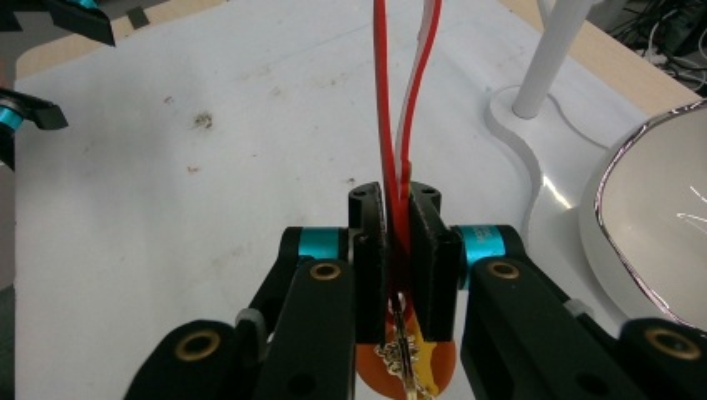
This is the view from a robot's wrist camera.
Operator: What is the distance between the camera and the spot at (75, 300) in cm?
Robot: 25.6 centimeters
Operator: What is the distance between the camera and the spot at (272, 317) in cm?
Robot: 7.4 centimeters
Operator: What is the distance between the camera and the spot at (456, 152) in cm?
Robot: 29.3 centimeters
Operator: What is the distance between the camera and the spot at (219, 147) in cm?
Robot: 31.8 centimeters
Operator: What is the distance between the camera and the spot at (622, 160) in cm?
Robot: 19.2 centimeters
